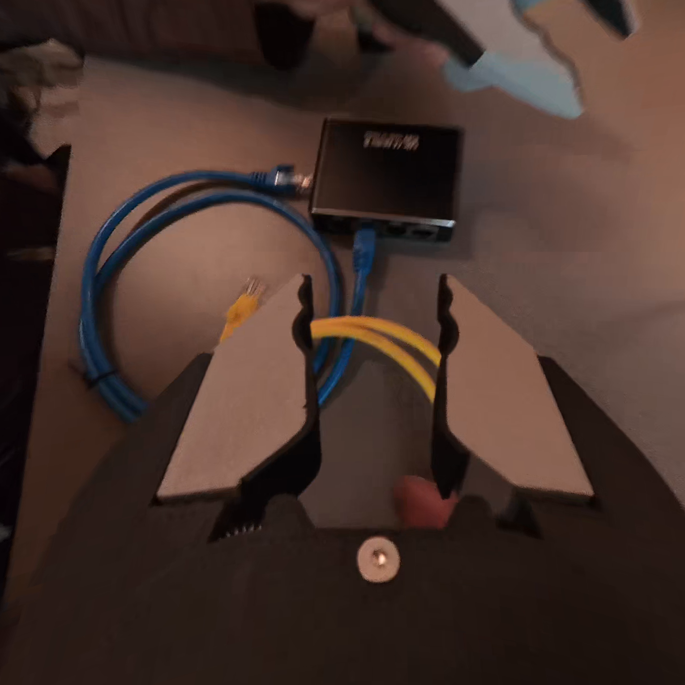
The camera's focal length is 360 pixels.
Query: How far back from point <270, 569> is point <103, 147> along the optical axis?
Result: 199 millimeters
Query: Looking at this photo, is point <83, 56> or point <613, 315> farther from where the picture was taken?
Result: point <83, 56>
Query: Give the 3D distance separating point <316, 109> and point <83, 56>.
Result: 186 millimeters
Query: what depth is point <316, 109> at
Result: 237 millimeters
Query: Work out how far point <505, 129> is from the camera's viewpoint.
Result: 218 millimeters
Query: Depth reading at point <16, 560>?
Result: 220 millimeters
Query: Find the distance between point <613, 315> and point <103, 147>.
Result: 345 millimeters
